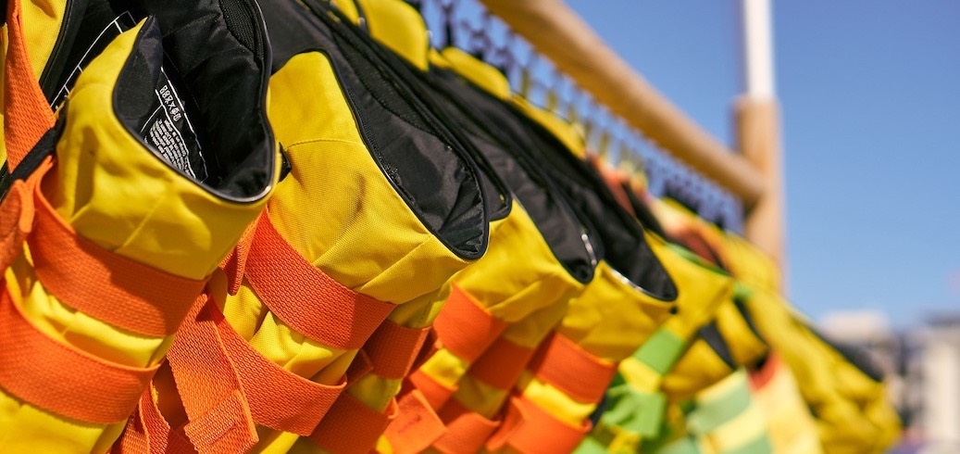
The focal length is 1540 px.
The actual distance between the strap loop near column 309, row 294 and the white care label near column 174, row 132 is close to 21 centimetres.
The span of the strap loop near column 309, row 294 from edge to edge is 6 centimetres.
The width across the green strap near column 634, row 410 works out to 6 centimetres.
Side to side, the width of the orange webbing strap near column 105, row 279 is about 6 centimetres.
